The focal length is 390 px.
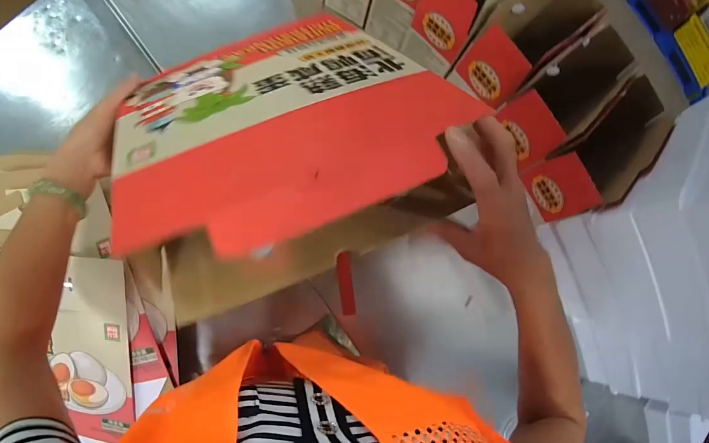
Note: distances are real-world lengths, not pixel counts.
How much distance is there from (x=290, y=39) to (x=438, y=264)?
42.4 cm

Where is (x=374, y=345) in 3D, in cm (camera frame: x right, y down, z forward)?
(3.9, 20.0, 61.9)

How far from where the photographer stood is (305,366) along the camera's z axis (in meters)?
0.303

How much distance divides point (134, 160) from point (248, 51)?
202 mm

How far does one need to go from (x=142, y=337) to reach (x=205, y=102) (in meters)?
0.328

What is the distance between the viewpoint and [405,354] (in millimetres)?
624

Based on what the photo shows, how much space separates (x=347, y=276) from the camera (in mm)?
612

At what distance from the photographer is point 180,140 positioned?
27.8cm

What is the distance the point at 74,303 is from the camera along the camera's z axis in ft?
1.364

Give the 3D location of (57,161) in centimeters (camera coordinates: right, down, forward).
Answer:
(-30.6, -6.4, 31.8)

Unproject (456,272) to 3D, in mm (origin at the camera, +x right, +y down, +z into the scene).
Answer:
(178, 86, 653)

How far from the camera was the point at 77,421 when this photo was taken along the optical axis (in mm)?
424

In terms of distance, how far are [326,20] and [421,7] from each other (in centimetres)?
17.1

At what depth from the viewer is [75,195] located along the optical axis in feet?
1.025

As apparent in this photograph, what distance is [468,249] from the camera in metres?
0.340

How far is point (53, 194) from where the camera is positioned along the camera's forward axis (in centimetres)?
29.6
